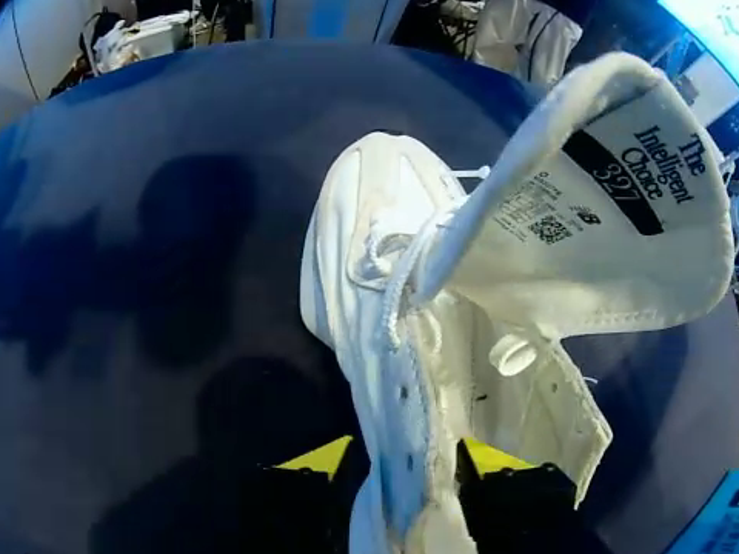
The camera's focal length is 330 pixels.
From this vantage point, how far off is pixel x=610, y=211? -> Approximately 5.8 cm
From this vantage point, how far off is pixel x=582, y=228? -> Approximately 6.6 cm
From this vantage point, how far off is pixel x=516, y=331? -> Approximately 9.8 cm
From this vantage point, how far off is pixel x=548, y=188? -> Approximately 6.4 cm
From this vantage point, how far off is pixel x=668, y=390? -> Approximately 21.6 cm
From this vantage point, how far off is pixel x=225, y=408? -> Approximately 15.5 cm
